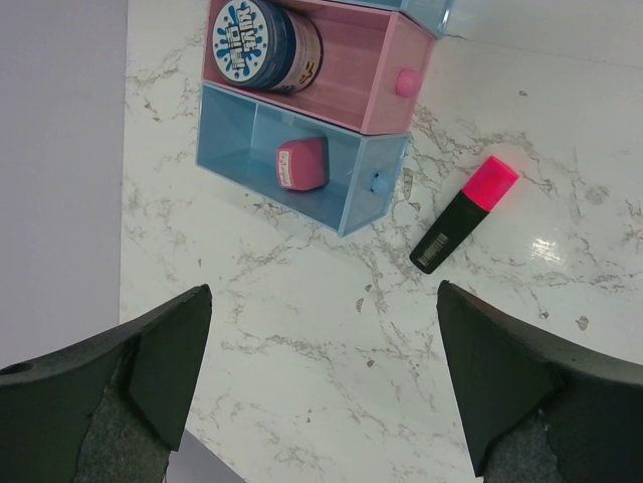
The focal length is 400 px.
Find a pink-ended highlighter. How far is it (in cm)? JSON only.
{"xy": [489, 183], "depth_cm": 28.3}
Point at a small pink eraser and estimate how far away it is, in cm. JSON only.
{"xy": [302, 165], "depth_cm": 33.3}
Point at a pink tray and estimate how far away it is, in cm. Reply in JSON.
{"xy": [374, 45], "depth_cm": 31.9}
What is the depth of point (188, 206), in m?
0.490
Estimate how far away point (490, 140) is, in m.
0.291
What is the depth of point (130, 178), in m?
0.543
